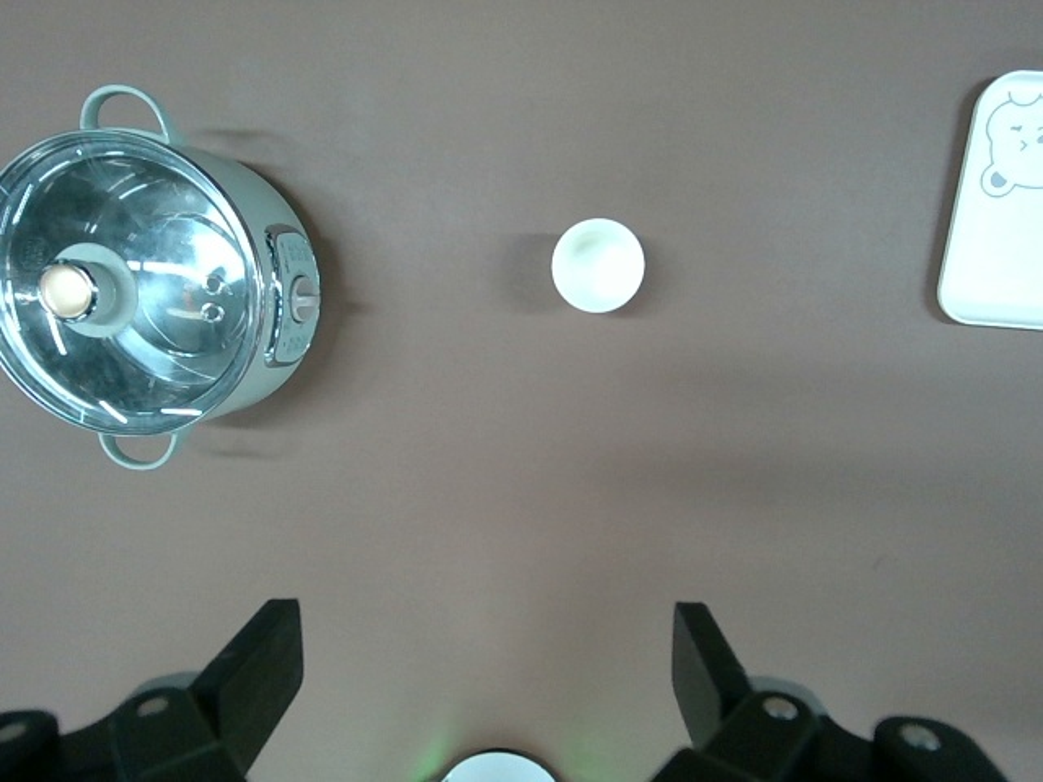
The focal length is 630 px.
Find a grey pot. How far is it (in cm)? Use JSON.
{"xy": [149, 277], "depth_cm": 55.4}
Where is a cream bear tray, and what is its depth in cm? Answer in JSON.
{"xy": [998, 245], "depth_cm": 57.9}
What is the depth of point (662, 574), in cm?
66.4
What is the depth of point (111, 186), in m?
0.520
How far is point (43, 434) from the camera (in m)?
0.671
